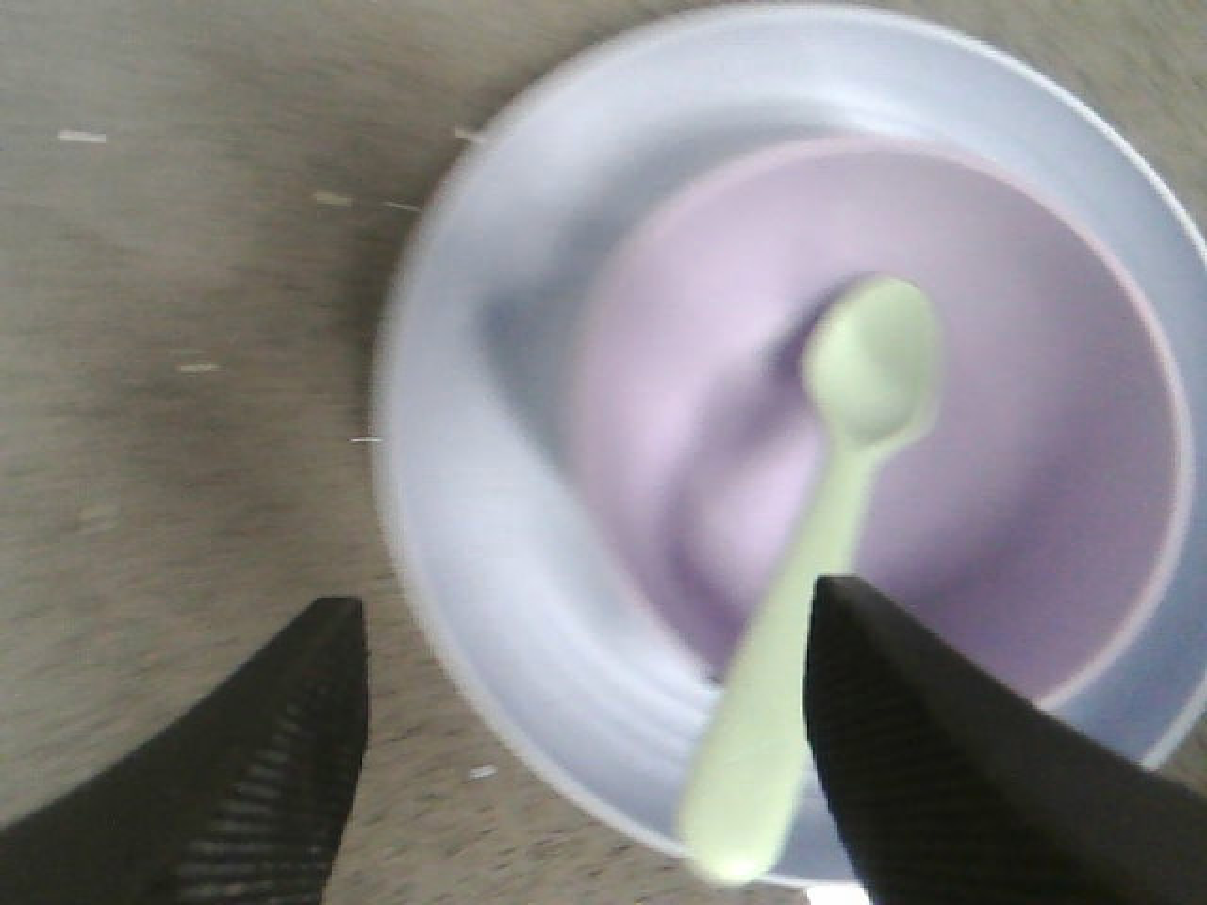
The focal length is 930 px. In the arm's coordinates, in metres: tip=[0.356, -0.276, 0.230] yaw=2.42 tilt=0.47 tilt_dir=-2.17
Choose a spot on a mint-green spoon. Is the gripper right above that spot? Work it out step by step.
Mint-green spoon: pixel (870, 362)
Where the gripper would land: (606, 565)
Offset right in the picture ≈ 0.070 m
Offset up in the picture ≈ 0.056 m
Picture right, in the arm's axes = (cos(yaw), sin(yaw)) = (cos(2.42), sin(2.42)) = (-0.751, 0.661)
Picture up, in the arm's axes = (-sin(yaw), cos(yaw)) = (-0.661, -0.751)
Move = offset right * picture right + offset up * picture up = 0.070 * (-0.751, 0.661) + 0.056 * (-0.661, -0.751) = (-0.090, 0.004) m
Goal = tip + move = (0.356, -0.276) + (-0.090, 0.004) = (0.266, -0.272) m
Distance to move = sqrt((-0.090)^2 + 0.004^2) = 0.090 m
Lined up (within 0.02 m)? 0.090 >= 0.02, so no
